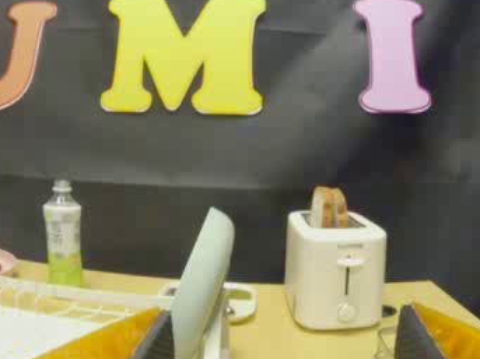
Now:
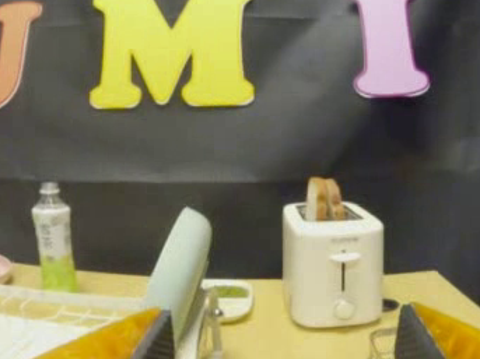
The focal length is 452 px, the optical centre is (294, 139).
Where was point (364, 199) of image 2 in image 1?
[367, 208]
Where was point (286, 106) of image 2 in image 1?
[292, 117]
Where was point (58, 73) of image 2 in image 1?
[70, 74]
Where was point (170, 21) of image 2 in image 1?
[183, 29]
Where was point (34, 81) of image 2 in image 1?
[45, 81]
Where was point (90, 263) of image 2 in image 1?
[94, 261]
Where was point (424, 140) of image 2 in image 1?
[424, 154]
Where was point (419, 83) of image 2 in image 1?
[421, 100]
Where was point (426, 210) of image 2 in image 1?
[424, 221]
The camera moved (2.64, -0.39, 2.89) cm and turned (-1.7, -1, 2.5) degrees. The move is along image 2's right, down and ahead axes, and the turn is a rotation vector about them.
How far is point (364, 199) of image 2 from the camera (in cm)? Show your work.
Match in image 1: (367, 208)
Lens distortion: too large to triangulate
Estimated depth ≈ 91.8 cm
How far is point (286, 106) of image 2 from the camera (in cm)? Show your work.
Match in image 1: (292, 117)
Lens distortion: small
With the camera's turn undone = (292, 117) rotated by (1.7, 1, -2.5) degrees = (299, 103)
Parallax in x = 299 − 286 = 13 px
Pixels from centre = 299 − 294 = 5 px
Depth = (focal length × move right − pixels from centre × move ahead) / parallax = (452 × 2.64 − 5 × 2.89) / 13 = (1193.28 − 14.45) / 13 = 1178.83 / 13 = 90.7 cm
